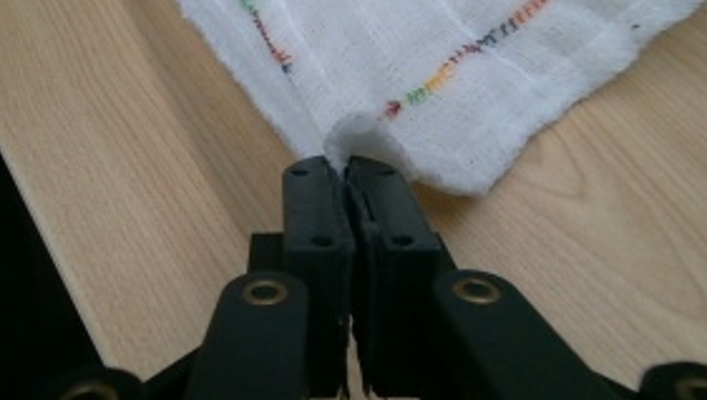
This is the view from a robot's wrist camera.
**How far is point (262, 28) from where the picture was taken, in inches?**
6.3 in from the camera.

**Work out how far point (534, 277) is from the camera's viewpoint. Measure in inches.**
Roughly 5.4 in from the viewpoint.

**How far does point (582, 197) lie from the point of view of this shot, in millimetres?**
About 145 mm from the camera.

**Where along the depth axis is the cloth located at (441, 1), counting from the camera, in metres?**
About 0.167 m from the camera.

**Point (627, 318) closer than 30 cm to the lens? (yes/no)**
yes

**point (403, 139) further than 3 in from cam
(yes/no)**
yes

